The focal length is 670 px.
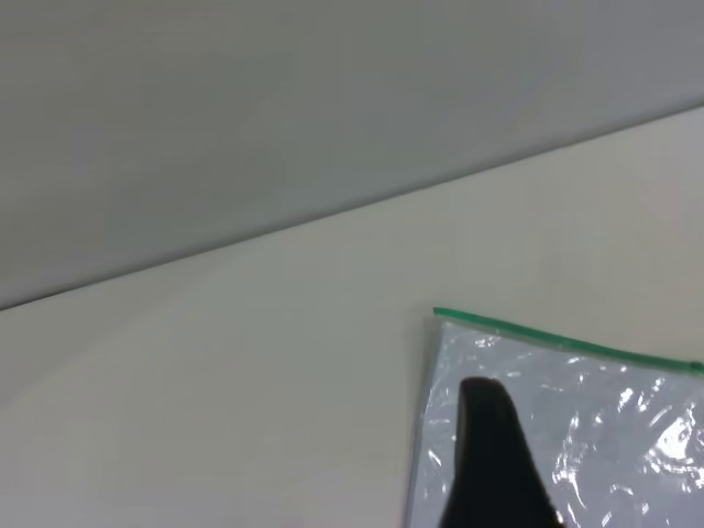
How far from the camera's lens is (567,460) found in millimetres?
626

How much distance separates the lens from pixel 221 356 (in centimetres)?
65.1

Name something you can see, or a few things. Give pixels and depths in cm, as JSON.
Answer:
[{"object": "green zipper", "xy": [551, 338], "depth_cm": 67.2}, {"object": "grey wall", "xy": [275, 99], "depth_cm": 50.4}]

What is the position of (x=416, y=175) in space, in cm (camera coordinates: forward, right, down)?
(70.3, 5.9, -10.1)

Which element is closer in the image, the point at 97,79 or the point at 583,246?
the point at 97,79

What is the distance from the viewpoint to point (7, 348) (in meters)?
0.63

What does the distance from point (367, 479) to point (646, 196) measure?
0.43 metres

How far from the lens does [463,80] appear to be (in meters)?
0.56

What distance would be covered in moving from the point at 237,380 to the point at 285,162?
21.3cm

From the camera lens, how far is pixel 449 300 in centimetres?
69.0

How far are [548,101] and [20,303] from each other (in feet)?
1.79

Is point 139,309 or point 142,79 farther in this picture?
point 139,309

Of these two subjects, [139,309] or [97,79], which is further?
[139,309]

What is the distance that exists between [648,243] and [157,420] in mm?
533

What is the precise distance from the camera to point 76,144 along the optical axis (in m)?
0.48

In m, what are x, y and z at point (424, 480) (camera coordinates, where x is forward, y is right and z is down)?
(0.628, 0.060, 0.193)

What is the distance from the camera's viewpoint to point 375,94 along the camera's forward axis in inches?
21.23

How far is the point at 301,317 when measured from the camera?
67.3 centimetres
